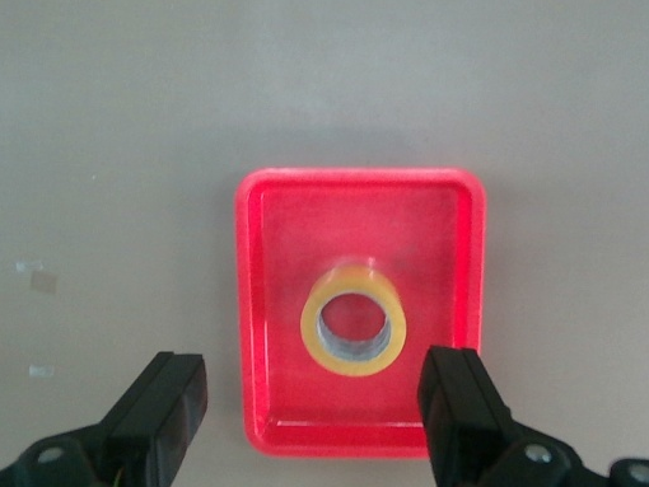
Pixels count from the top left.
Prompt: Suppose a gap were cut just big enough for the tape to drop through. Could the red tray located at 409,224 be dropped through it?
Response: no

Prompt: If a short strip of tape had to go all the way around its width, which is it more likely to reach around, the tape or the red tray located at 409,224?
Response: the tape

